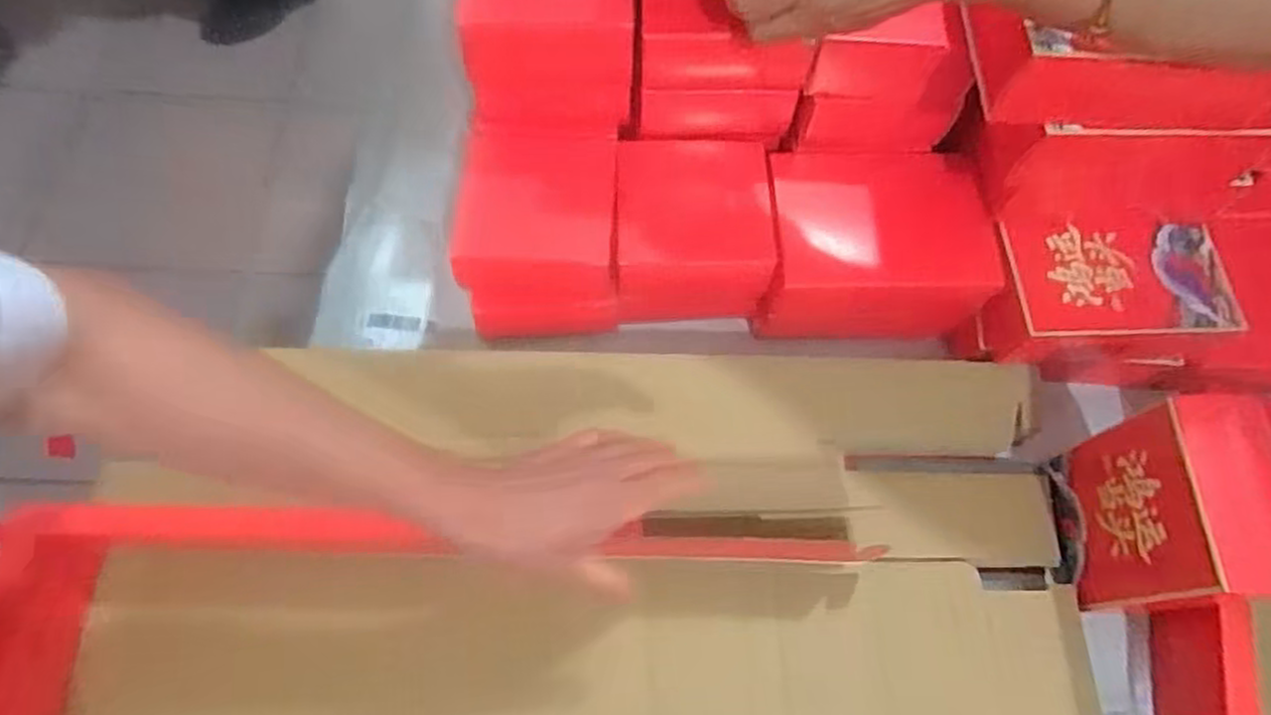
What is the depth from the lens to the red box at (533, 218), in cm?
61.5
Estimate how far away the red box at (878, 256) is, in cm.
62.2
